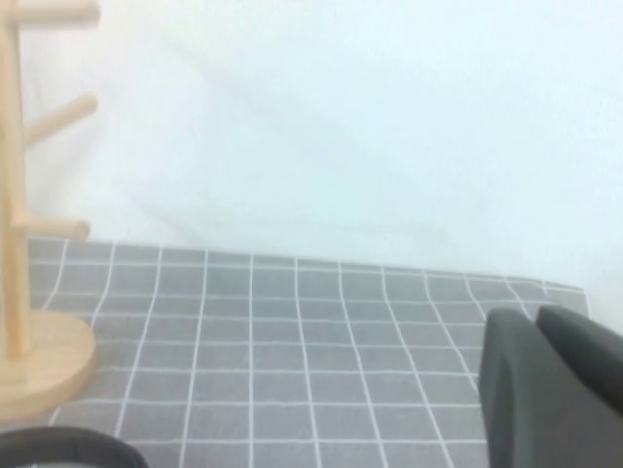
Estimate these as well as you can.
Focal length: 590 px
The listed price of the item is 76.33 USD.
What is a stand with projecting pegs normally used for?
It is normally used for hanging or holding items such as mugs or accessories.

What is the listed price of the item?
The listed price of the item is 76.33 USD.

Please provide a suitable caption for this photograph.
A wooden peg stand on a grey gridded surface against a pale background.

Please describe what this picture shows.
The picture shows a light wooden stand with pegs on a grey surface marked with a grid of white lines, in front of a plain pale background, with dark objects partly visible at the lower edges.

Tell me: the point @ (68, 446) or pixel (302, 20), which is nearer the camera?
point @ (68, 446)

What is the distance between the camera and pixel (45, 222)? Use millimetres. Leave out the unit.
389

